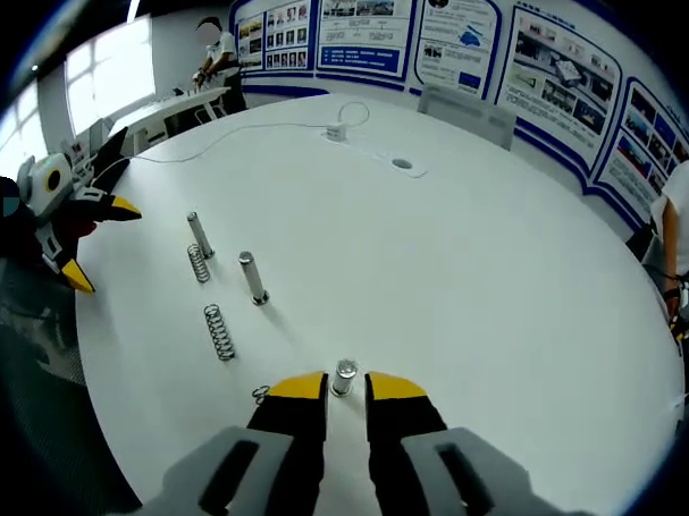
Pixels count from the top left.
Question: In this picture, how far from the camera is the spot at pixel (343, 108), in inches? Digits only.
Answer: 29.0

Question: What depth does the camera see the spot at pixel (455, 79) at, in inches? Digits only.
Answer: 55.4

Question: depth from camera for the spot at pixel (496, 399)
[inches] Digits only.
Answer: 6.0

